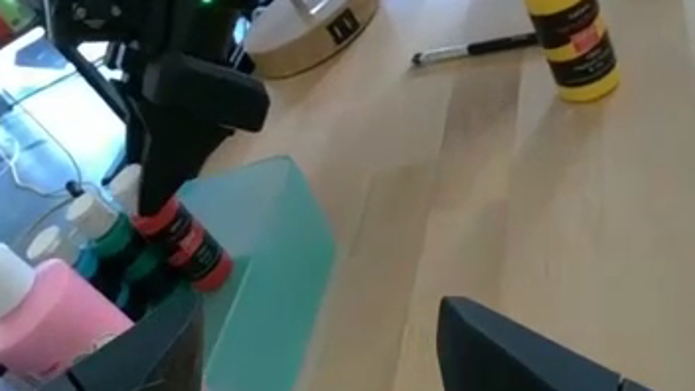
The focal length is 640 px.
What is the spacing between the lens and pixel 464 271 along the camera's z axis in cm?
34.0

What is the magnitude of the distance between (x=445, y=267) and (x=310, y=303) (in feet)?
0.25

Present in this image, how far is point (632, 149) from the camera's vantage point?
34.6 centimetres

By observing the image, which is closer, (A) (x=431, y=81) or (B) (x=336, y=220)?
(B) (x=336, y=220)

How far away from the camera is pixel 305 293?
36.1 centimetres

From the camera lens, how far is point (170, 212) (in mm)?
399

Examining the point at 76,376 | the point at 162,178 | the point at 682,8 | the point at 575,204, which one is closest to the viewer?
the point at 76,376

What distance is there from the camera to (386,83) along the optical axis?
0.52m

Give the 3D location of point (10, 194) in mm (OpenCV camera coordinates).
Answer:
(-1928, -8, 3434)

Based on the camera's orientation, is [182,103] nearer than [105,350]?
No

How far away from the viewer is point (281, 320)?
337mm

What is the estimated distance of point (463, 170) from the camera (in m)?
0.40

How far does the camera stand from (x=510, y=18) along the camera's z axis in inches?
19.44

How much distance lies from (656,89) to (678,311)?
143 millimetres

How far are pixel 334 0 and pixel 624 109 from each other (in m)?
0.32

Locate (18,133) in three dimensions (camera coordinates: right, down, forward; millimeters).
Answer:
(-2274, -434, 4162)

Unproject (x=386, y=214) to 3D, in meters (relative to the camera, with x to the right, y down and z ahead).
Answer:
(0.022, 0.012, 0.404)

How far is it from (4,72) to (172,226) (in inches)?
175.06

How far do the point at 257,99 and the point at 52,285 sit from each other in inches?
5.44

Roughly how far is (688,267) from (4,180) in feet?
13.26

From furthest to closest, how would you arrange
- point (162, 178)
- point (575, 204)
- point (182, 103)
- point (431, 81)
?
point (431, 81), point (162, 178), point (575, 204), point (182, 103)

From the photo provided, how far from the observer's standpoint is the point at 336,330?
0.35m
